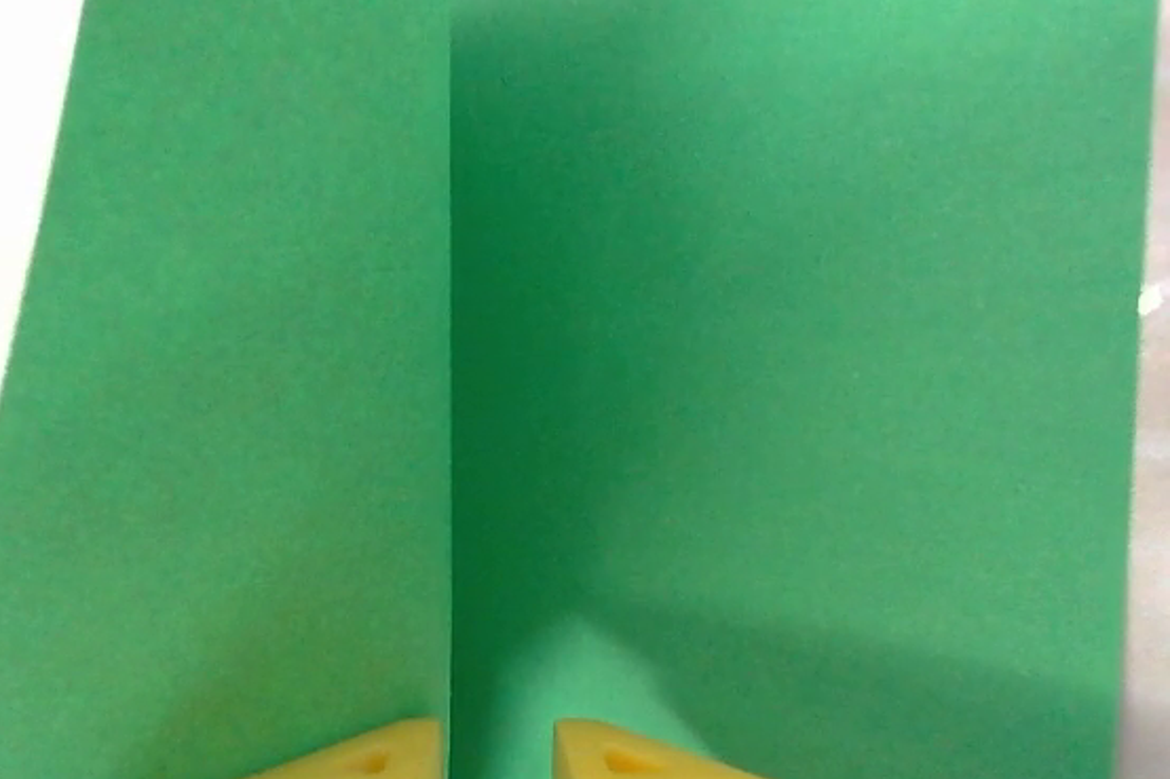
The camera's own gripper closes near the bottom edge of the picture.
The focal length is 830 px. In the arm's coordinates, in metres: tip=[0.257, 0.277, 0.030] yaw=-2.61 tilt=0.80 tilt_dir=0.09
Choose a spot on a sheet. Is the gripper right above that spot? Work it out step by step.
Sheet: pixel (727, 351)
Spot straight below the gripper: (604, 699)
Error right in the picture ≈ 0.017 m
Error up in the picture ≈ 0.046 m
Picture right, in the arm's axes = (cos(yaw), sin(yaw)) = (cos(-2.61), sin(-2.61)) = (-0.862, -0.507)
Picture up, in the arm's axes = (-sin(yaw), cos(yaw)) = (0.507, -0.862)
Move = error right × picture right + error up × picture up = 0.017 × (-0.862, -0.507) + 0.046 × (0.507, -0.862) = (0.009, -0.048) m
Goal = tip + move = (0.257, 0.277) + (0.009, -0.048) = (0.266, 0.229) m
Distance to move = √(0.009² + (-0.048)²) = 0.049 m
Lined up (within 0.02 m)? 0.049 ≥ 0.02, so no
